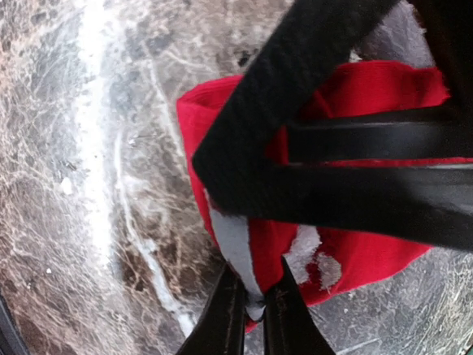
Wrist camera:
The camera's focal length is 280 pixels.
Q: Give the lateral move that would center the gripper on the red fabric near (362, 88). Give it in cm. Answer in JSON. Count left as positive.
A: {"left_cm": -3.5}
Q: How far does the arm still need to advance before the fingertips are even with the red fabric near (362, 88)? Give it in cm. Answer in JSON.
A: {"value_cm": 3.8}
